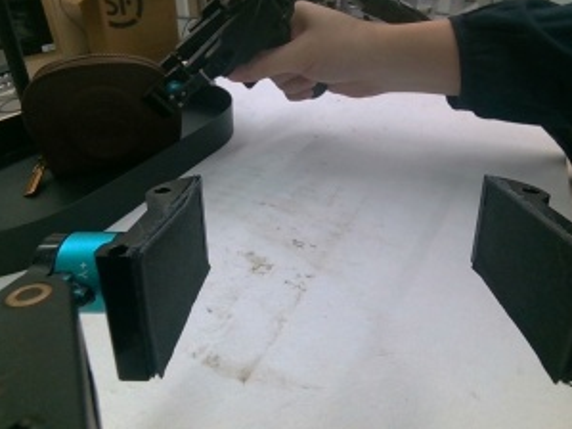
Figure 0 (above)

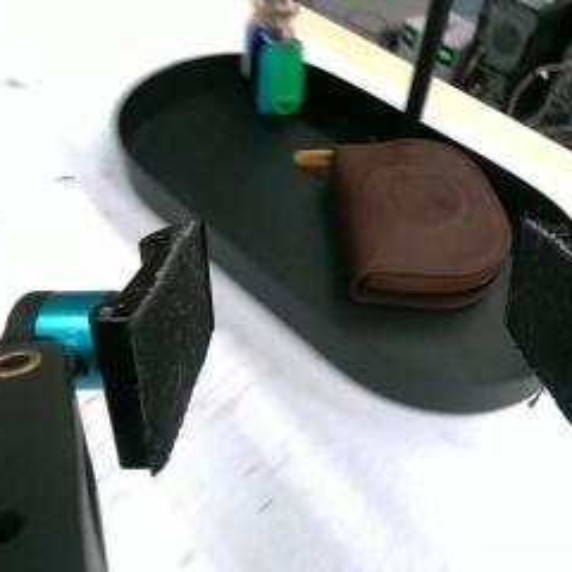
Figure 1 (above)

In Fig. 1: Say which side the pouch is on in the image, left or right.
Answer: right
